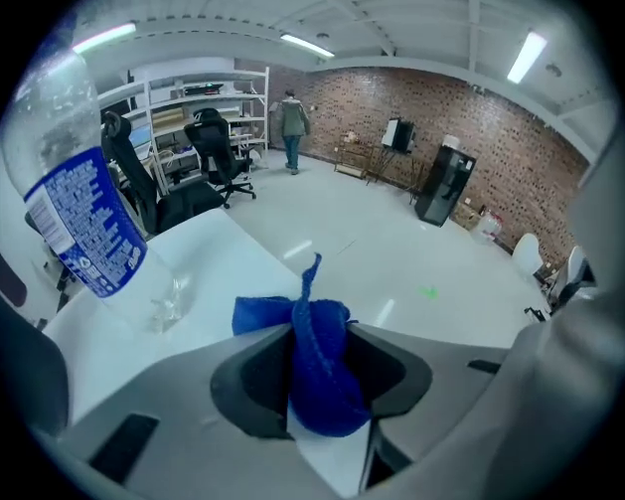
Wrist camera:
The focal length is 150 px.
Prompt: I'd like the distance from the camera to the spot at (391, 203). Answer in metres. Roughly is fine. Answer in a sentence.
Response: In this image, the depth of the spot at (391, 203) is roughly 2.22 metres.

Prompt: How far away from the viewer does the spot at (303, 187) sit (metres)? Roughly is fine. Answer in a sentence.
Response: The spot at (303, 187) has a depth from the camera of 2.24 metres.

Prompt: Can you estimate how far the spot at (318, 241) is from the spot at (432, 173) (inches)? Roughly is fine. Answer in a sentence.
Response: Measured point to point, the spot at (432, 173) and the spot at (318, 241) are 78 inches apart.

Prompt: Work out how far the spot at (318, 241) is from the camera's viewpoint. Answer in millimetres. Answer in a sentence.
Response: The range from the camera to the spot at (318, 241) is 1404 millimetres.

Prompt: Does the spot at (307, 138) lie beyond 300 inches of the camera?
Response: no

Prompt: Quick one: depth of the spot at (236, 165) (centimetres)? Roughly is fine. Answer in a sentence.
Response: Looking through the camera, the spot at (236, 165) is about 147 centimetres away.

